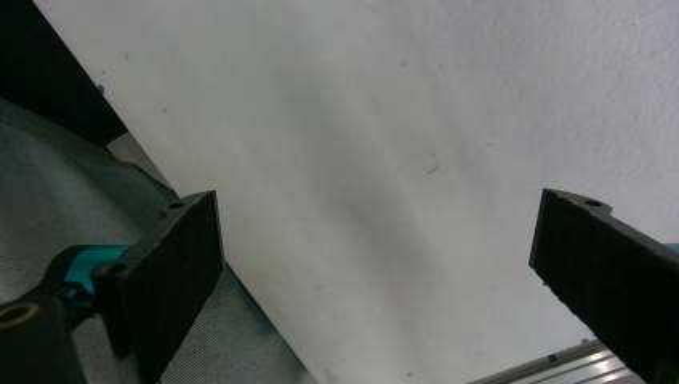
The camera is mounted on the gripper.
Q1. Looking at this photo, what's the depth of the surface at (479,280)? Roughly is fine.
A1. Somewhere near 15 centimeters.

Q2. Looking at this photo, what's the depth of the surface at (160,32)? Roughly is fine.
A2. Somewhere near 13 centimeters.

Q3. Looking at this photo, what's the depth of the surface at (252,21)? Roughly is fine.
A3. Somewhere near 12 centimeters.

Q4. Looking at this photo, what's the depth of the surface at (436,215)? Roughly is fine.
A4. Somewhere near 14 centimeters.

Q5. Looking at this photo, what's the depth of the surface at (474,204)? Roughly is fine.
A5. Somewhere near 14 centimeters.

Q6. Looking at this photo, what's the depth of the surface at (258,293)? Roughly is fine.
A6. Somewhere near 16 centimeters.

